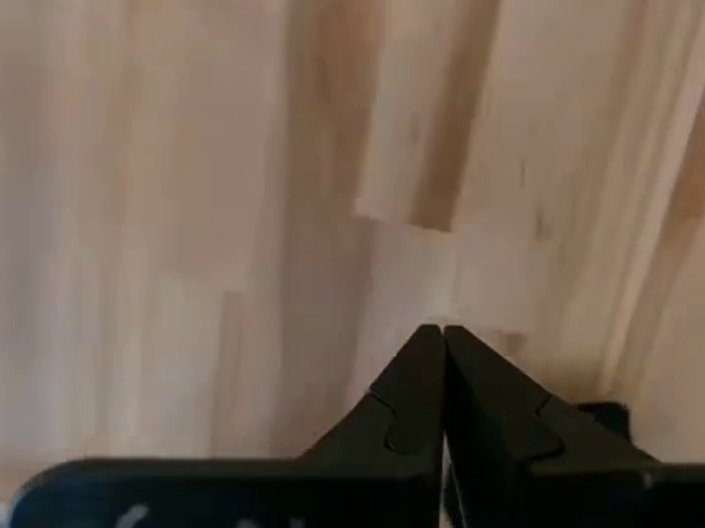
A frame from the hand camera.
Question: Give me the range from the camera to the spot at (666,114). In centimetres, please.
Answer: 21

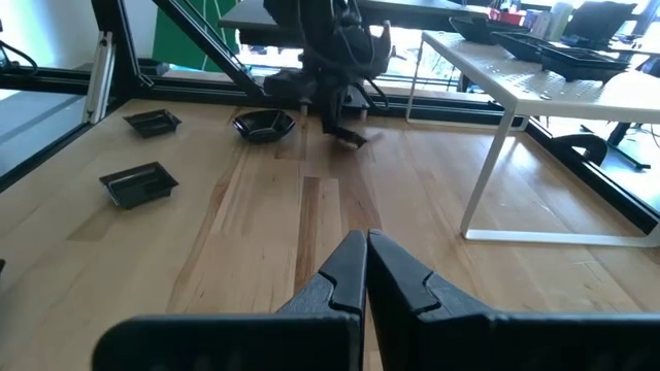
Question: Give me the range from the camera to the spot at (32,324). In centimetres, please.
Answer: 24

